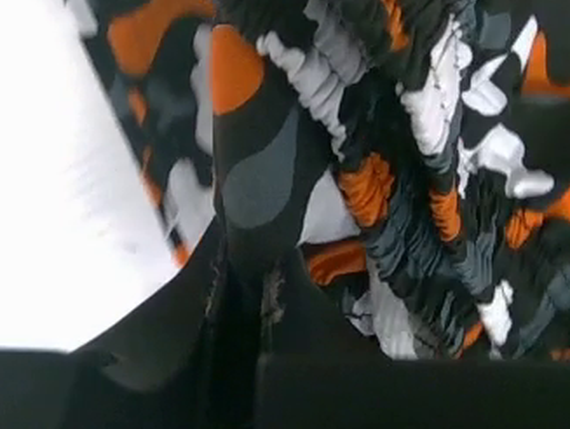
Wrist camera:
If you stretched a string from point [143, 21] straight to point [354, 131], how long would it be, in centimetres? 12.4 cm.
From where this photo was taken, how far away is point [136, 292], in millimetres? 268 mm.
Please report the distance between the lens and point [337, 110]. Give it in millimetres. 116 mm.
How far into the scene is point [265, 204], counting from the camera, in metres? 0.116 m.
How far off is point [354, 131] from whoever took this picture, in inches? 4.7 in.
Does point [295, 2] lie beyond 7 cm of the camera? Yes.
